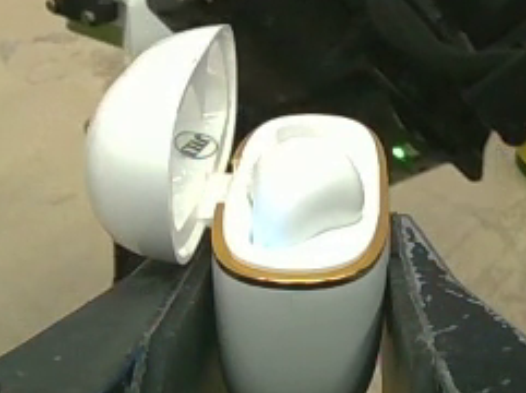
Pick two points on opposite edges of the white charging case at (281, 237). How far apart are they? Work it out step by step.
Actual size ≈ 5.0 cm
Edges: (143, 52), (374, 362)
Apparent size = √((374 − 143)² + (362 − 52)²) = 387 px
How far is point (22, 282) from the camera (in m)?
0.428
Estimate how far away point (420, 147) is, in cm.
29.9
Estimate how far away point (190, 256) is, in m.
0.114
